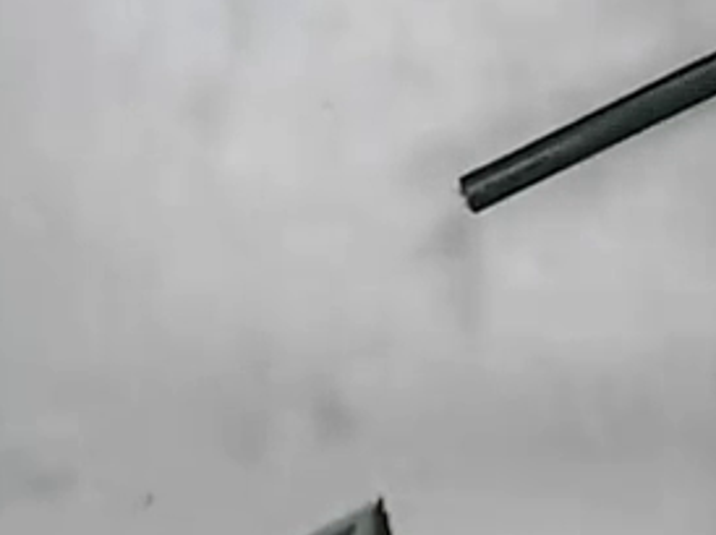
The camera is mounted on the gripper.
What depth would a depth sensor at the camera report for pixel (x=16, y=105) in millimeters? Tell me briefly.
Depth: 158 mm.
Distance from pixel (x=6, y=330) to pixel (x=53, y=121) in millimeters? Tell me briefly.
Around 28 mm.
Depth estimate for pixel (x=53, y=121), please. Use millimeters. Tell me briefly.
157 mm, roughly.
How far does pixel (x=267, y=163) lie from the point of view of this shot in millimeters? Tell me briefly.
Roughly 153 mm.
I want to know how far pixel (x=126, y=319) is from the camera. Use millimeters. Answer in a sentence.
It's 156 mm away.
What's the depth to pixel (x=665, y=285) in millimeters? Tell me briefly.
About 144 mm from the camera.
